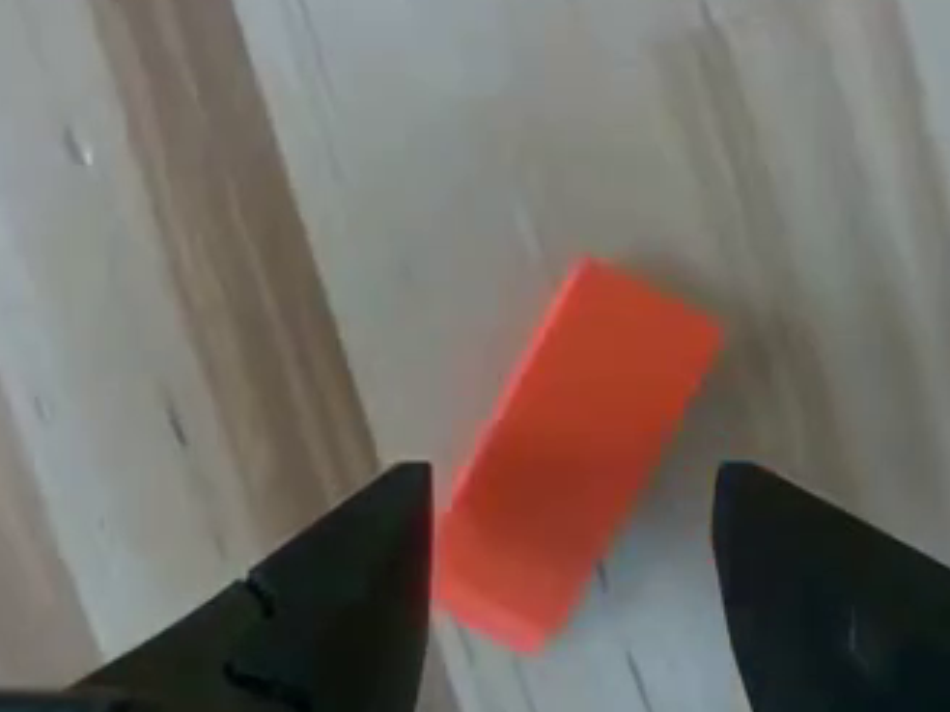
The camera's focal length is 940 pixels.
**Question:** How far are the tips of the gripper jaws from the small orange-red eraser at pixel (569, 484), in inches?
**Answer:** About 0.4 in straight-line.

